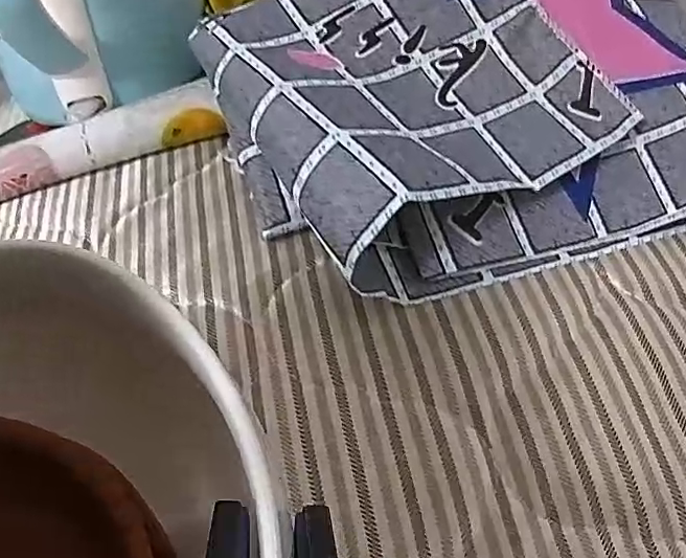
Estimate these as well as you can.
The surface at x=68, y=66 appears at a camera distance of thirty-two centimetres.
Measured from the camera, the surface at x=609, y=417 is twenty-three centimetres away.
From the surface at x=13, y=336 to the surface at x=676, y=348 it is twenty-four centimetres.
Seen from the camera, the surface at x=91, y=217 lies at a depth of thirty-three centimetres.
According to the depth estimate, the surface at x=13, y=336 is thirteen centimetres from the camera.
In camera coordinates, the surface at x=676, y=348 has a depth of twenty-four centimetres.
